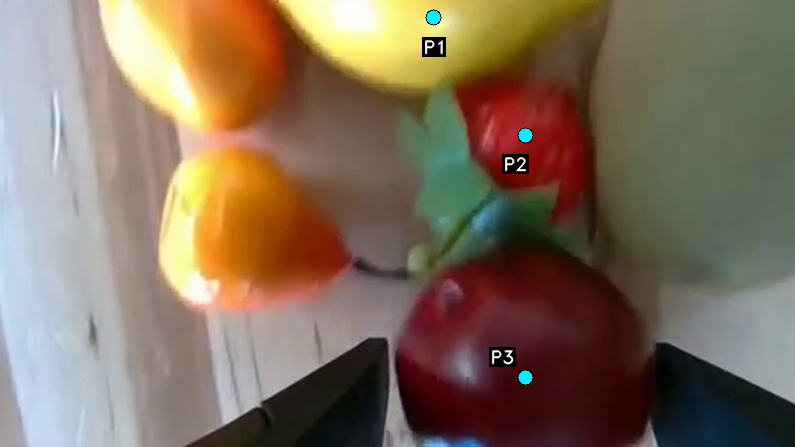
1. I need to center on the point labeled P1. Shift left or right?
left
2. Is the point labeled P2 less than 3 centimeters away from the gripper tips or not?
no
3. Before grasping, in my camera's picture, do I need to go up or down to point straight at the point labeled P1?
up
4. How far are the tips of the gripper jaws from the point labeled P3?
roughly 2.7 centimeters
